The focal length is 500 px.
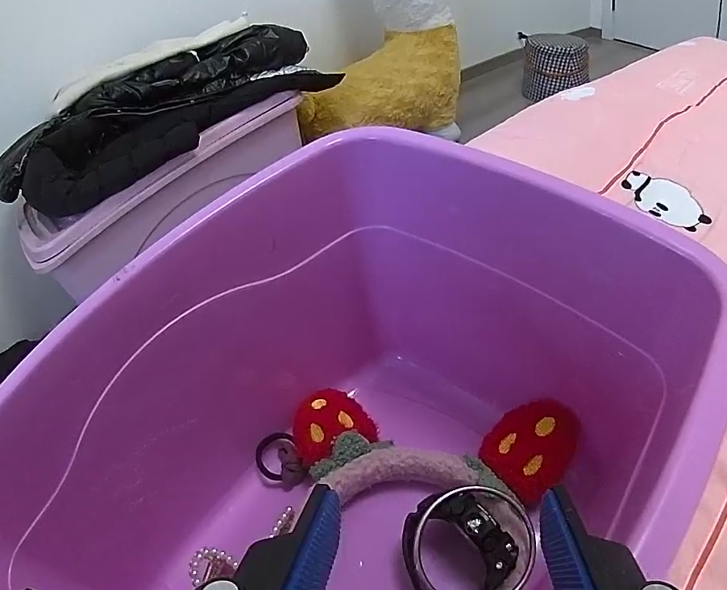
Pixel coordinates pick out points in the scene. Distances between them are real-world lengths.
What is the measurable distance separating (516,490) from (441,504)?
2.02 inches

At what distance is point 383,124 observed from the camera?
1.40 meters

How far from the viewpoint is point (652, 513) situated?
0.11 m

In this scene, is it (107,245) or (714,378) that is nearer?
(714,378)

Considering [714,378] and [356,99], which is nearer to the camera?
[714,378]

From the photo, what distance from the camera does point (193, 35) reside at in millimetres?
1296

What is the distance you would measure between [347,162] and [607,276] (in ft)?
0.54

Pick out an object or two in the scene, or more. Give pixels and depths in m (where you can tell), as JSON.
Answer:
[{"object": "silver bangle", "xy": [478, 538]}, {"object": "dark hair tie", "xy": [276, 461]}, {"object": "purple bin", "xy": [438, 147], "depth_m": 0.267}, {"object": "pearl hair clip", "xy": [212, 566]}]

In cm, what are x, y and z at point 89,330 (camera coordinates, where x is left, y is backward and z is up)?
(13.7, -22.0, -1.1)

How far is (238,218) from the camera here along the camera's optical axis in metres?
0.27

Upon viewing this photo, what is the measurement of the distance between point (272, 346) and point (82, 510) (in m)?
0.16

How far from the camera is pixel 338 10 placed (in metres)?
1.57

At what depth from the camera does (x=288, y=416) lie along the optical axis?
352 millimetres

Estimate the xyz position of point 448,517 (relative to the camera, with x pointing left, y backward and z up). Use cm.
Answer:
(-4.5, -25.2, -12.3)

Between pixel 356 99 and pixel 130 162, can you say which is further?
pixel 356 99

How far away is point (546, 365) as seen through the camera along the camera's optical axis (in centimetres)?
28.7

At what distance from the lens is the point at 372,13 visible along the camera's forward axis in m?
1.65

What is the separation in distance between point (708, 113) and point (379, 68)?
999 millimetres
